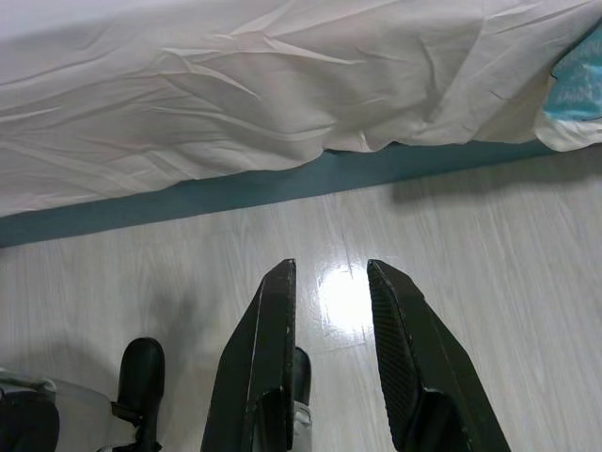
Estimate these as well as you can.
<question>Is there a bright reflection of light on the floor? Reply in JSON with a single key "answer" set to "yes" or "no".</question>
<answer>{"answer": "yes"}</answer>
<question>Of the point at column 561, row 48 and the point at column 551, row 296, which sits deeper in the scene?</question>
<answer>point at column 551, row 296</answer>
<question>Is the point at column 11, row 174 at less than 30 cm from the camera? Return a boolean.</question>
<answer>False</answer>
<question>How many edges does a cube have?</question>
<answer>Twelve edges</answer>
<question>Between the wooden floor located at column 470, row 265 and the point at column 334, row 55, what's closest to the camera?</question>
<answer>point at column 334, row 55</answer>
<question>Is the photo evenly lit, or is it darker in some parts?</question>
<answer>Darker toward the corners</answer>
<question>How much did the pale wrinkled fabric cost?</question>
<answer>Can't tell from the photo</answer>
